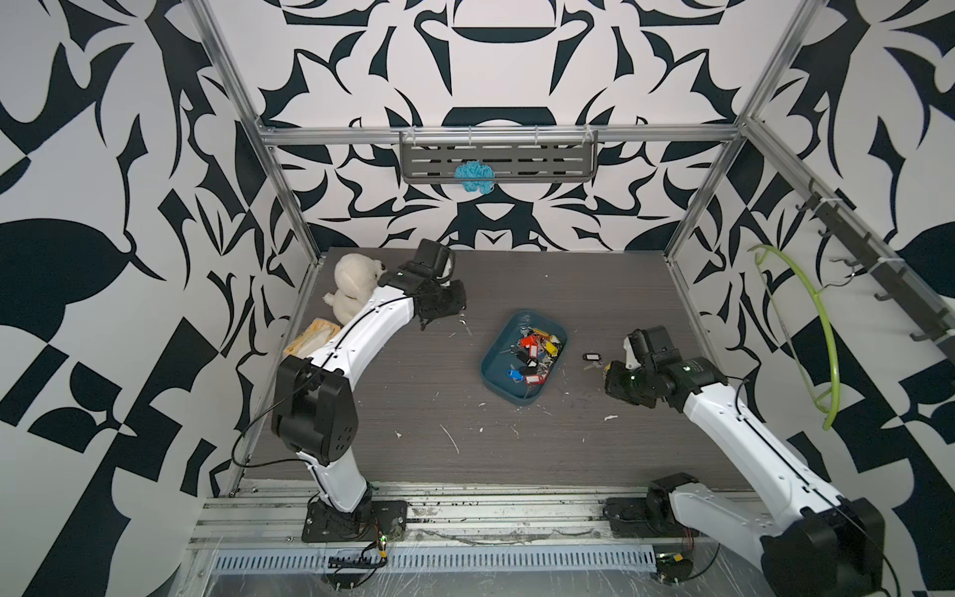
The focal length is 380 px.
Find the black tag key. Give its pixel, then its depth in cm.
(595, 359), 98.5 cm
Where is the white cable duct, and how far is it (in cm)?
(308, 560), 71.4 cm
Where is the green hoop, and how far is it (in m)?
(831, 419), 0.657 m
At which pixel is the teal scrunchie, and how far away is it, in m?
(474, 176), 0.923 m
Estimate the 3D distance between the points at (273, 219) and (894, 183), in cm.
131.1
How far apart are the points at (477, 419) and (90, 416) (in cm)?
66.7
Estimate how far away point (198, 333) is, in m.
0.760
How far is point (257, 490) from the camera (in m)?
0.816
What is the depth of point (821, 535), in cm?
38.6
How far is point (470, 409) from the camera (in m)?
0.906
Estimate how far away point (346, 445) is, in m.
0.508
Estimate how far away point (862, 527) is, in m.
0.391
